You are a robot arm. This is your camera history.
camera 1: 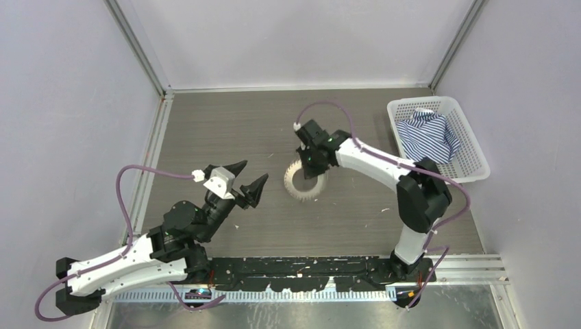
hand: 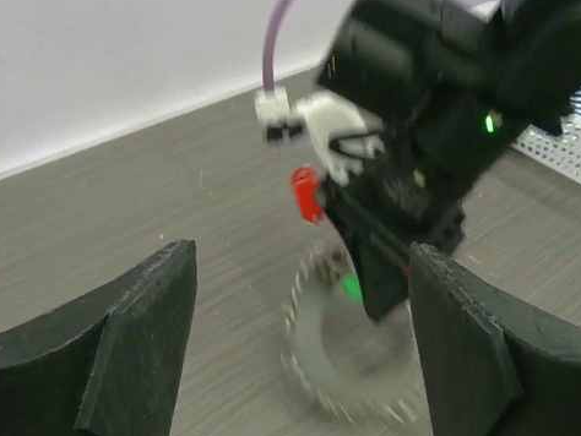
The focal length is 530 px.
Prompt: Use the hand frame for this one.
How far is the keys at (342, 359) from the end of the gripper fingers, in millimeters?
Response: around 348 mm

